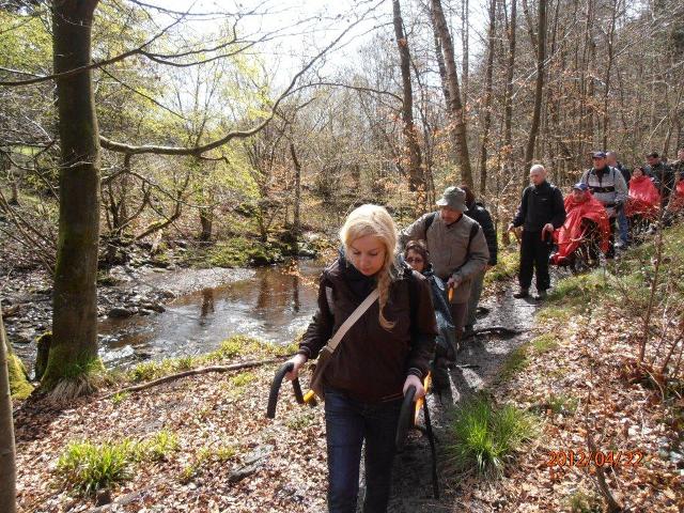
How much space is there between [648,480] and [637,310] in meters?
1.84

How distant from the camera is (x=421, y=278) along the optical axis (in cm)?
260

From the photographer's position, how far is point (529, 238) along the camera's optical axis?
303 inches

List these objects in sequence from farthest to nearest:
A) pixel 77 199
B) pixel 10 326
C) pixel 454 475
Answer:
pixel 10 326
pixel 77 199
pixel 454 475

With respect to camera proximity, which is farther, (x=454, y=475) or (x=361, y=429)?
(x=454, y=475)

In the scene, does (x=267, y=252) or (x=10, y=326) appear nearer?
(x=10, y=326)

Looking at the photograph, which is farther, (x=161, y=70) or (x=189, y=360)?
(x=161, y=70)

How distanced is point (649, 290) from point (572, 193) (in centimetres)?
333

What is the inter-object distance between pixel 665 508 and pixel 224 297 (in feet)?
47.3

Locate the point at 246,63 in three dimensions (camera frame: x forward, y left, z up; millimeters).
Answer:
(16828, 3601, 7262)

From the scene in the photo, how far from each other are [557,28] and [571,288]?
499 inches

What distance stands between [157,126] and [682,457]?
15.4 metres

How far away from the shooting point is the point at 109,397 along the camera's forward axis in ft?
22.7

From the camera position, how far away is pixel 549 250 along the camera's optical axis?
7.69 meters

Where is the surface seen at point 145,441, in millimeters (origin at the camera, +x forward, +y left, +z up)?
(5098, 2236, -2114)

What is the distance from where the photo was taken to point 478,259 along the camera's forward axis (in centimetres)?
498

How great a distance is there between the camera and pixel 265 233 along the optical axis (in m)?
22.5

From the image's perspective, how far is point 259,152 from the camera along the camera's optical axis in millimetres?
24328

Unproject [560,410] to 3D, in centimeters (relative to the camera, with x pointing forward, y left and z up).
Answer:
(400, -195, -138)

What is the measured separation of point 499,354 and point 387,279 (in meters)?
4.24

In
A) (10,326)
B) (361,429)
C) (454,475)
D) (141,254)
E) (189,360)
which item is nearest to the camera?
(361,429)

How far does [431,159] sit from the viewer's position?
11398mm

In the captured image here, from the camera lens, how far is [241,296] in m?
15.9
